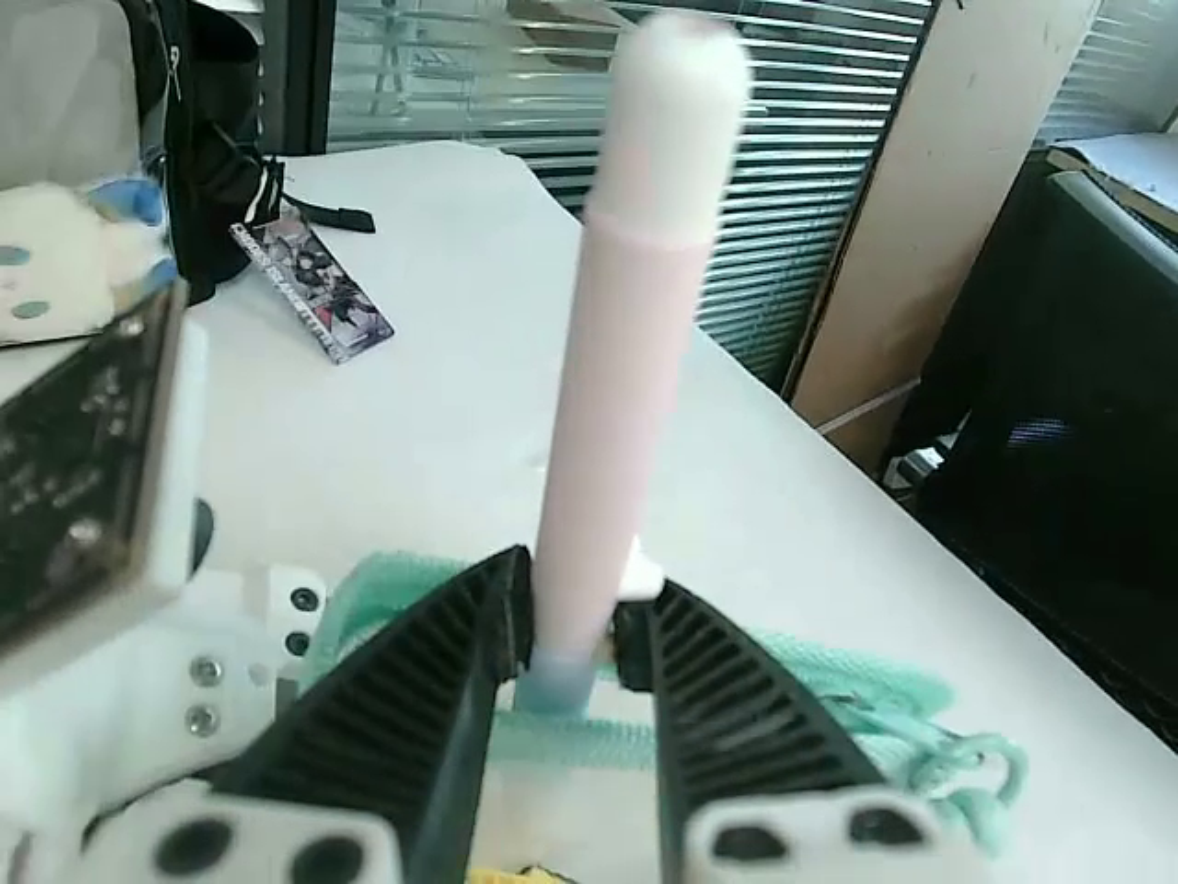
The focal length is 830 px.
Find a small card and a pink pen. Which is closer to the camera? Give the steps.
Small card: pixel (284, 247), depth ≈ 49.1 cm
Pink pen: pixel (645, 240), depth ≈ 9.2 cm
Depths: 9.2 < 49.1
Closer: pink pen
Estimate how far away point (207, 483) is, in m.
0.403
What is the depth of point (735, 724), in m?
0.096
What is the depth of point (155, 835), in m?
0.073
